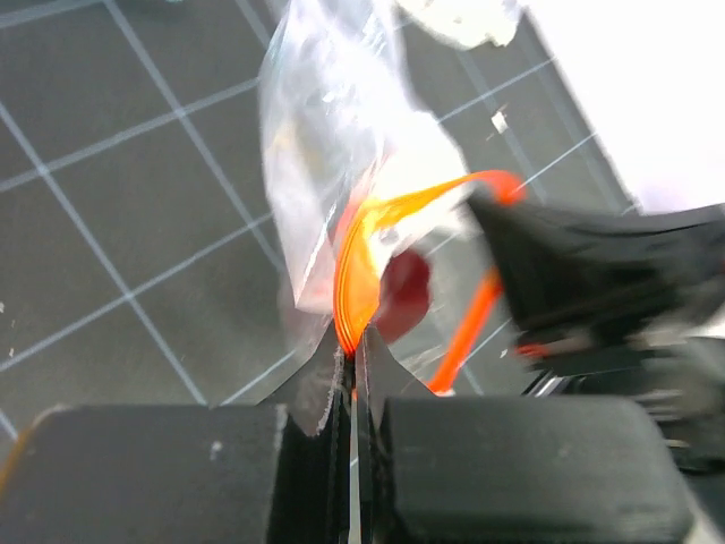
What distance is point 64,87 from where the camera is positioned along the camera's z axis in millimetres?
329

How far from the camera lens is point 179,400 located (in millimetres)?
333

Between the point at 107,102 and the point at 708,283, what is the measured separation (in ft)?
1.29

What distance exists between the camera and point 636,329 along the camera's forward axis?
0.18 meters

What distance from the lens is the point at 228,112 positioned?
14.89 inches

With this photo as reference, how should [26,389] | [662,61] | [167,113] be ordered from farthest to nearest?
[662,61] → [167,113] → [26,389]

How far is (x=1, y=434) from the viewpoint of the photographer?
287mm

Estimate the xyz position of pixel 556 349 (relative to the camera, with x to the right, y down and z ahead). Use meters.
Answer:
(0.092, 0.036, 0.211)

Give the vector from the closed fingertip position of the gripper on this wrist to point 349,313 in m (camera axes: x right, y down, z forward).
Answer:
(-0.001, -0.007, -0.023)

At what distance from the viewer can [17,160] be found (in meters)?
0.31

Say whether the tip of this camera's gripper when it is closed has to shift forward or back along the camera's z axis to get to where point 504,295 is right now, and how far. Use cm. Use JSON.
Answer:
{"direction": "forward", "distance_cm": 8.9}

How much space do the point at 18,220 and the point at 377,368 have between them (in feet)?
1.07

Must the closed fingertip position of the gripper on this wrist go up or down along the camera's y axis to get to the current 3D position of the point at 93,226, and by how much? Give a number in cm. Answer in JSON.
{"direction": "up", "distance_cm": 5.4}

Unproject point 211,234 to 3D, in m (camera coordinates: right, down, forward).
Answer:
(-0.123, -0.033, 0.359)

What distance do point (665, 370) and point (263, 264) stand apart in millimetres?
288

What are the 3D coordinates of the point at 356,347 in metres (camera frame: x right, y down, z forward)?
(-0.002, 0.019, 0.114)

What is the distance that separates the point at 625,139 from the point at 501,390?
0.38m

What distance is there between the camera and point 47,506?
29 millimetres

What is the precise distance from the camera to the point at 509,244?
23.0 cm

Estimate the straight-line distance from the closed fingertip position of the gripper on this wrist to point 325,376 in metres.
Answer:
0.06

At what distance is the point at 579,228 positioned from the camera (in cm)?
20.1

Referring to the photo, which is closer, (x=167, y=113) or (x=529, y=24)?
(x=167, y=113)

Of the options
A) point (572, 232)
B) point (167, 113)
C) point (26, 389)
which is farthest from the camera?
point (167, 113)

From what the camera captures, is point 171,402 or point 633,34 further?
point 633,34

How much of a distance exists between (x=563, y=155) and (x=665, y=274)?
42.9cm

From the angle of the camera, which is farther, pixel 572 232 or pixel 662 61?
pixel 662 61

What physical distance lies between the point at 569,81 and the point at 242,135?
43.1cm
